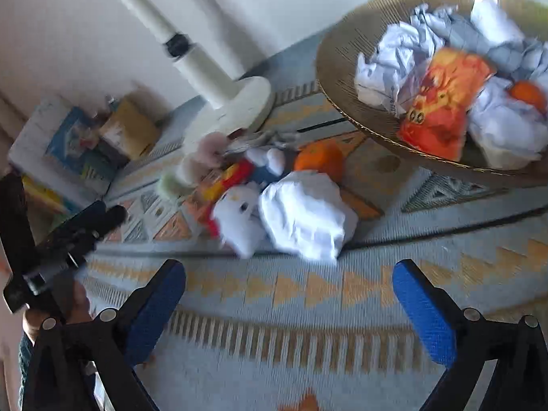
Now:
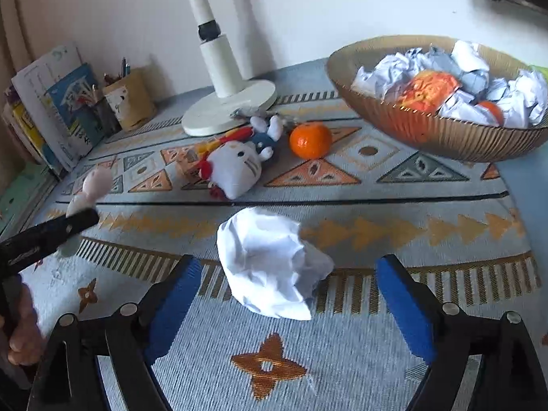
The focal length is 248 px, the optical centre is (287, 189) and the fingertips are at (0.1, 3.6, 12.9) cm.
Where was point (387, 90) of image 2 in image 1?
[400, 87]
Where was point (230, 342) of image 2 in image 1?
[273, 396]
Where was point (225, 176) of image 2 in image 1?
[234, 234]
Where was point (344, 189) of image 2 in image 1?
[366, 226]
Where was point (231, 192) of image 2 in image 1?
[245, 250]
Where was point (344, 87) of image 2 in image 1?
[342, 101]
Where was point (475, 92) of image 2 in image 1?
[511, 70]
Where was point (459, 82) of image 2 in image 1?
[491, 65]
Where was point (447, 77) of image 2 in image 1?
[476, 64]
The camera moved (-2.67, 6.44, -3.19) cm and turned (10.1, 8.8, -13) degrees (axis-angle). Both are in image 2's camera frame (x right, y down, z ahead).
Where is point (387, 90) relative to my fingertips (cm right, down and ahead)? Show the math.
Match in image 1: (400, 87)
Lens distortion: too large to triangulate
Depth by eye ≈ 19.9 cm
Right of the camera ≈ 9.2 cm
Down from the camera ≈ -9.0 cm
From the fingertips = (right, down, depth) - fingertips = (9.2, -9.0, 19.9) - (0.1, 3.6, 12.9) = (9.1, -12.6, 7.0) cm
Between the fingers? no
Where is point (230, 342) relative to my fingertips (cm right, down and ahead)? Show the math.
Match in image 1: (273, 396)
Lens distortion: too large to triangulate
Depth by eye ≈ 12.7 cm
Right of the camera ≈ -3.4 cm
Down from the camera ≈ 9.3 cm
From the fingertips = (right, down, depth) - fingertips = (-3.4, 9.3, 12.7) - (0.1, 3.6, 12.9) = (-3.5, 5.7, -0.2) cm
Between the fingers? no
